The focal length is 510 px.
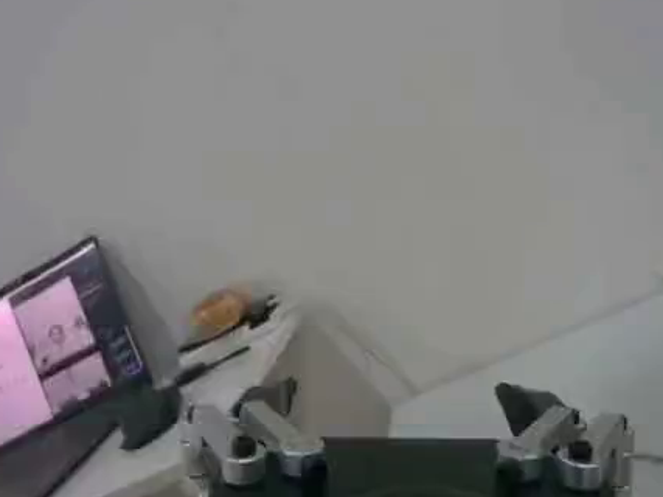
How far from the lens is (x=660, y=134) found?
23.79 inches

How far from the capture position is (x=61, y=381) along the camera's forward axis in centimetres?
82.7

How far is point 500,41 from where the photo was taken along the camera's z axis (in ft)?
2.021

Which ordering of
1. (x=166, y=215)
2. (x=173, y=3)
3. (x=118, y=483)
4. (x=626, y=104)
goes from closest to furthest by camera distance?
(x=118, y=483) → (x=626, y=104) → (x=173, y=3) → (x=166, y=215)

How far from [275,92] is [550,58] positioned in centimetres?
35.2

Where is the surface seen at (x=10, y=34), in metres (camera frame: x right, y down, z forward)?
(-0.446, -0.298, 0.758)

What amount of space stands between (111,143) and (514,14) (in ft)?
1.891

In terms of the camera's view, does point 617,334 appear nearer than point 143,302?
Yes

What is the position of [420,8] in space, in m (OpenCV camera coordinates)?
(0.110, -0.294, 0.627)

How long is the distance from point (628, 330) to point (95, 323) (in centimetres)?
76.0

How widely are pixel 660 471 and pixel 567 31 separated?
1.599 feet

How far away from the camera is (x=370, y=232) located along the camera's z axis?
2.375ft

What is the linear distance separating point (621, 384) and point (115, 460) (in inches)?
22.12

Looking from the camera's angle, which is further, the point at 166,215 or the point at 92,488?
the point at 166,215

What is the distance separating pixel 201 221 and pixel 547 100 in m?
0.506

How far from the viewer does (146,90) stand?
73.7 cm

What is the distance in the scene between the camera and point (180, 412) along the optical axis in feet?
1.977

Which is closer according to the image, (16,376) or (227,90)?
(227,90)

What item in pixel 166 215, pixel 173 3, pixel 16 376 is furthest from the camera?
pixel 16 376

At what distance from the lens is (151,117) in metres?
0.746

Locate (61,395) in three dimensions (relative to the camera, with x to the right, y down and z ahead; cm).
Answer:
(-42.1, 23.0, 82.8)

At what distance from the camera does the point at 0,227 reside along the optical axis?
0.851m

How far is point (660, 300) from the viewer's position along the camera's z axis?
636 millimetres
